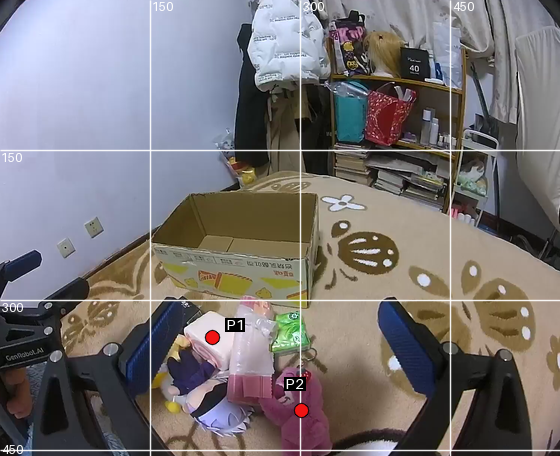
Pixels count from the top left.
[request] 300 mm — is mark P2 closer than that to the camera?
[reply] yes
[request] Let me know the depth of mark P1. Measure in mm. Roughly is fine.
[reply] about 252 mm
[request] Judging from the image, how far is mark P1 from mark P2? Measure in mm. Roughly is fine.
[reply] about 137 mm
